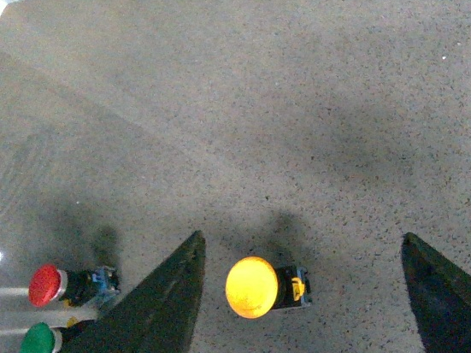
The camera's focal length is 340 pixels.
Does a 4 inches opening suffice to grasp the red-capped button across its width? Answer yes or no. Yes.
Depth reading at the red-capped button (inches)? 12.8 inches.
